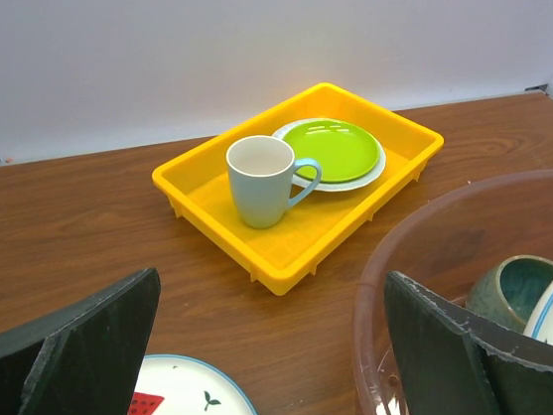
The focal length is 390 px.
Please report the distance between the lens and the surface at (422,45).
roughly 714 mm
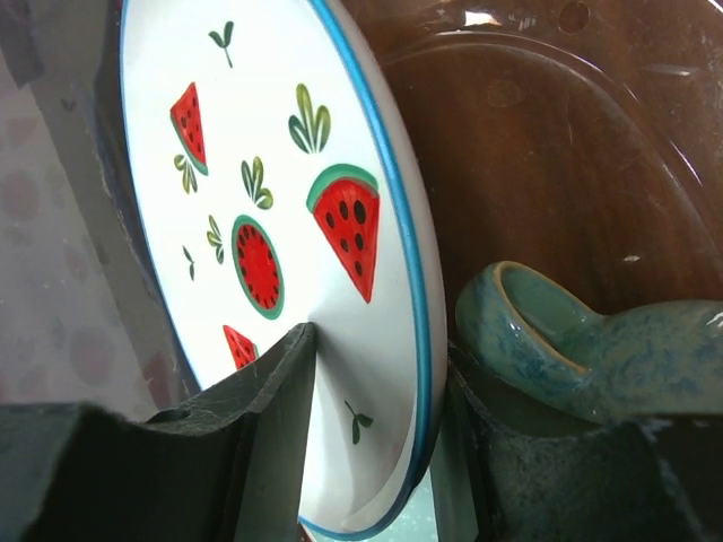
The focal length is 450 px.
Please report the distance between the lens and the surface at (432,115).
roughly 181 mm
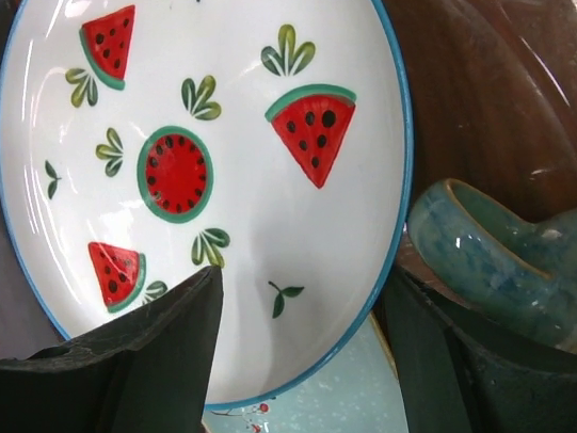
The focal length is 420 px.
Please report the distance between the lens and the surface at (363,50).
roughly 133 mm
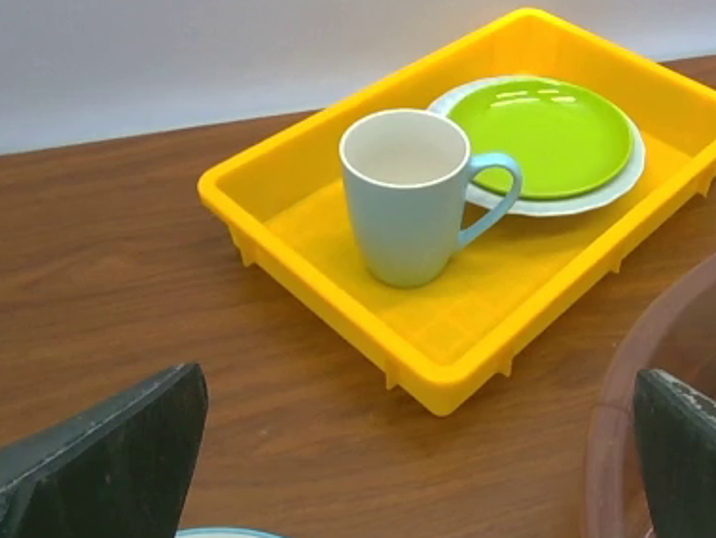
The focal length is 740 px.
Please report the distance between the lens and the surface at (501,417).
roughly 452 mm
